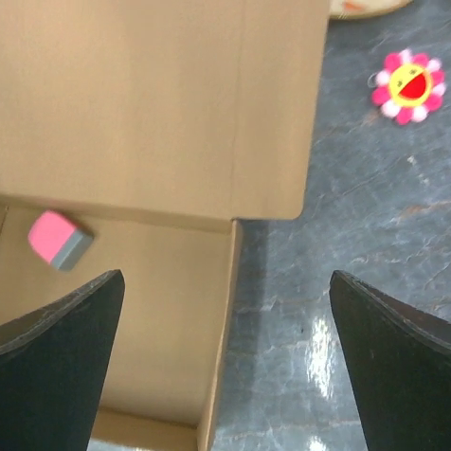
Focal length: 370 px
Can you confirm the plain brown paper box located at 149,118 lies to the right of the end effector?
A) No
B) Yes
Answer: A
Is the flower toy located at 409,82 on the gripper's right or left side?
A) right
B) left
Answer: A
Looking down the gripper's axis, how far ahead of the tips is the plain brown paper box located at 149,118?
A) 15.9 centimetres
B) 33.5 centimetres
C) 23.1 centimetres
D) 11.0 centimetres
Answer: A
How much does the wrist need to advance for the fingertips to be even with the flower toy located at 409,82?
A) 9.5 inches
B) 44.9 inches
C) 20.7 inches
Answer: A
